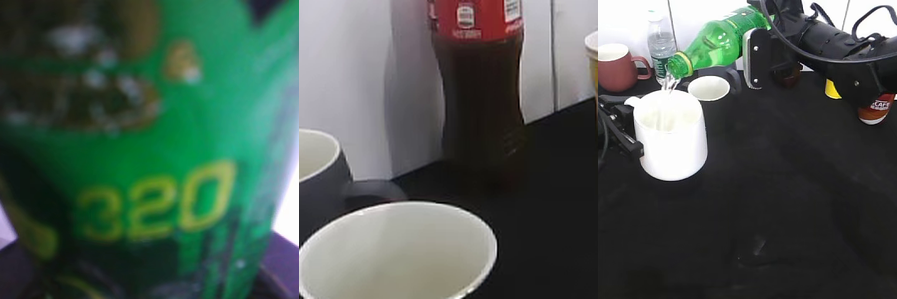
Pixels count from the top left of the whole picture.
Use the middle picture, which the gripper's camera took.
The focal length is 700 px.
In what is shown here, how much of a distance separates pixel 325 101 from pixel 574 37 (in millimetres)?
233

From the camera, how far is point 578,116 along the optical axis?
1.925 ft

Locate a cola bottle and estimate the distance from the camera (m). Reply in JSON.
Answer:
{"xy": [473, 34], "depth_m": 0.441}

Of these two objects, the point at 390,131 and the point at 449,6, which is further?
the point at 390,131

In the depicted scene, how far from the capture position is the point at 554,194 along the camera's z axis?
46.6cm

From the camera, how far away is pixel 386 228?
302 mm

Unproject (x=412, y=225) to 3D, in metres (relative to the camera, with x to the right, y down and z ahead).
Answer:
(-0.016, 0.033, 0.303)

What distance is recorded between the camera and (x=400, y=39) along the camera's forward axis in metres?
0.49

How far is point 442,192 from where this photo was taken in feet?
1.60

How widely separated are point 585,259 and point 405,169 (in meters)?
0.18

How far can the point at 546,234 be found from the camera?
422mm

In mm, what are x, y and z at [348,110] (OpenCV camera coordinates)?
(-69, -27, 482)

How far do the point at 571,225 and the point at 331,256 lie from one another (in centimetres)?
19.0

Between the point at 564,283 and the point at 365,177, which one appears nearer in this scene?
the point at 564,283

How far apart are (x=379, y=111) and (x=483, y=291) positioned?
26.2cm

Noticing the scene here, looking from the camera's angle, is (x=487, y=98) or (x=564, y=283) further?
(x=487, y=98)

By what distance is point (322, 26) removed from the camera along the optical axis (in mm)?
456

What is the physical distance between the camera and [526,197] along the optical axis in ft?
1.53
